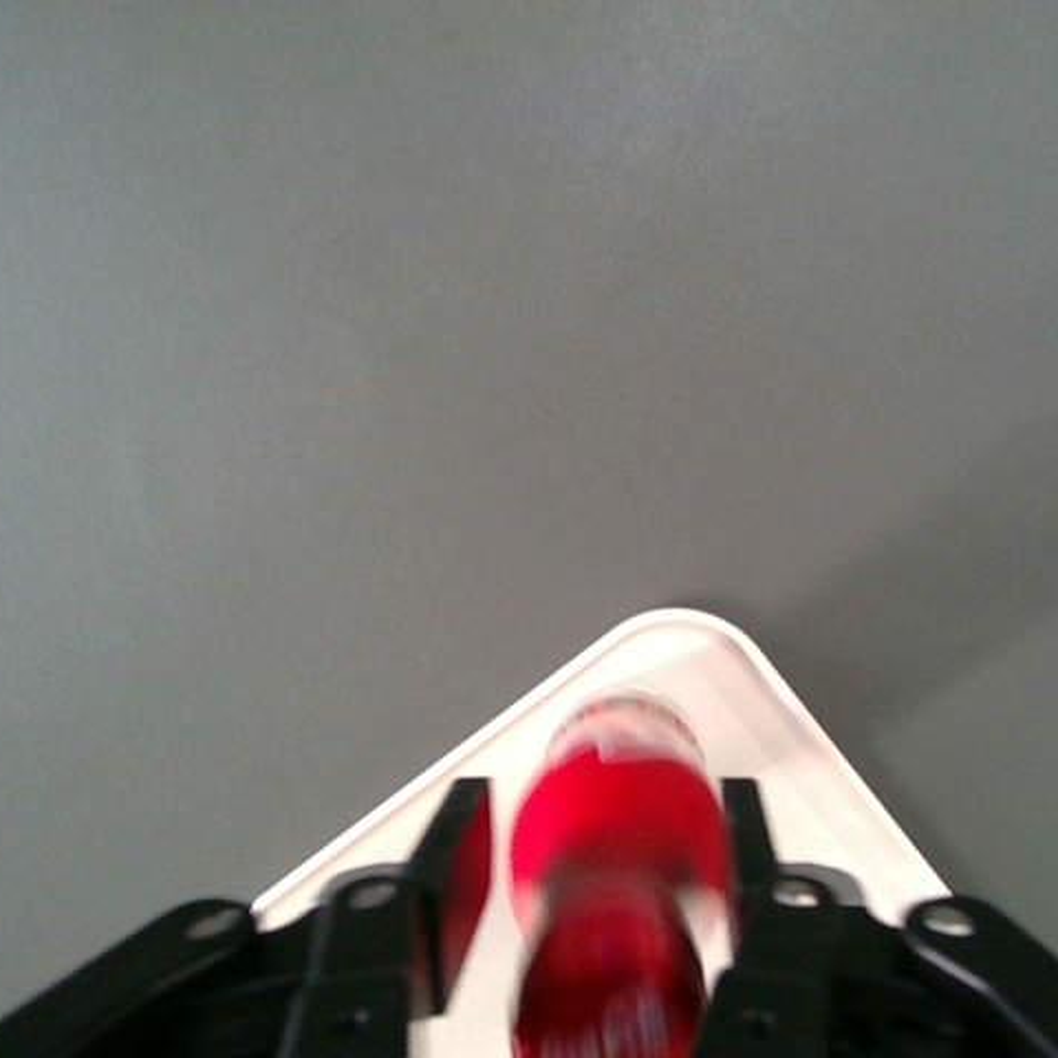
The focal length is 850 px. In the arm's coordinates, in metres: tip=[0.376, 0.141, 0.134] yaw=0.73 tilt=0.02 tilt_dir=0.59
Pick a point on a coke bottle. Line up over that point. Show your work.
Coke bottle: at (618, 849)
Going straight down, the gripper lands at: (593, 822)
Offset right in the image ≈ 0.005 m
Offset up in the image ≈ 0.007 m (measured parallel to the ground, though from here the point appears below the landing spot)
Image right, in the arm's axes = (cos(yaw), sin(yaw)) = (cos(0.73), sin(0.73)) = (0.745, 0.667)
Image up, in the arm's axes = (-sin(yaw), cos(yaw)) = (-0.667, 0.745)
Move = offset right * image right + offset up * image up = 0.005 * (0.745, 0.667) + 0.007 * (-0.667, 0.745) = (-0.001, 0.009) m
Goal = tip + move = (0.376, 0.141) + (-0.001, 0.009) = (0.375, 0.150) m
Length of the move = sqrt((-0.001)^2 + 0.009^2) = 0.009 m
Already lined up (within 0.02 m)? 0.009 < 0.02, so yes
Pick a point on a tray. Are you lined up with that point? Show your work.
Tray: at (814, 761)
Going straight down, the gripper lands at: (593, 822)
Offset right in the image ≈ 0.066 m
Offset up in the image ≈ -0.043 m (measured parallel to the ground, though from here the point appears above the landing spot)
Image right, in the arm's axes = (cos(yaw), sin(yaw)) = (cos(0.73), sin(0.73)) = (0.745, 0.667)
Image up, in the arm's axes = (-sin(yaw), cos(yaw)) = (-0.667, 0.745)
Move = offset right * image right + offset up * image up = 0.066 * (0.745, 0.667) + (-0.043) * (-0.667, 0.745) = (0.078, 0.012) m
Goal = tip + move = (0.376, 0.141) + (0.078, 0.012) = (0.454, 0.153) m
Length of the move = sqrt(0.078^2 + 0.012^2) = 0.079 m
Lined up (within 0.02 m)? 0.079 >= 0.02, so no
